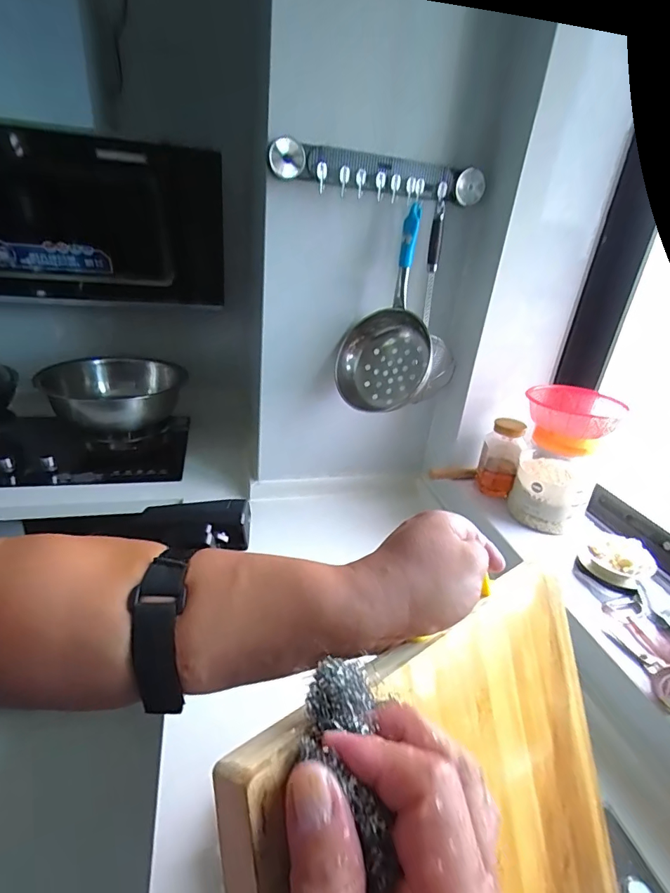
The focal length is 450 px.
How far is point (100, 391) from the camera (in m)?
1.204
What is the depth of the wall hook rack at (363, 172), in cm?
81.8
